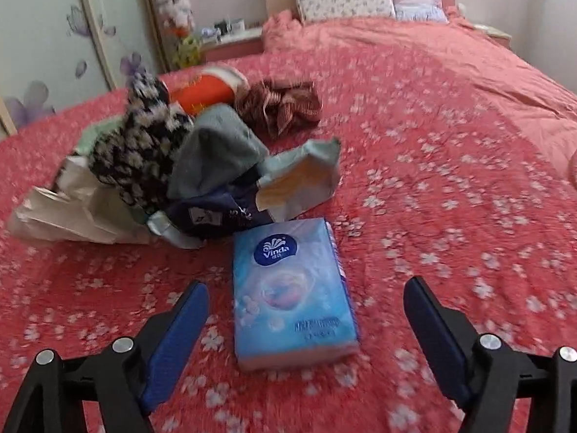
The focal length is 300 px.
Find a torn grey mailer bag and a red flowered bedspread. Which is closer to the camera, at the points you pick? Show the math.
Torn grey mailer bag: pixel (290, 182), depth ≈ 16.0 cm
Red flowered bedspread: pixel (443, 195), depth ≈ 18.7 cm
Comparison: 16.0 < 18.7
Answer: torn grey mailer bag
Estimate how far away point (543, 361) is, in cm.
5.8
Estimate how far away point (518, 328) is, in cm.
11.7
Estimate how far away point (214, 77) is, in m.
0.270
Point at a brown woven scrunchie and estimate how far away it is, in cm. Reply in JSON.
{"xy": [277, 106], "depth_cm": 22.9}
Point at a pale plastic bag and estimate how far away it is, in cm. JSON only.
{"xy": [87, 210], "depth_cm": 14.1}
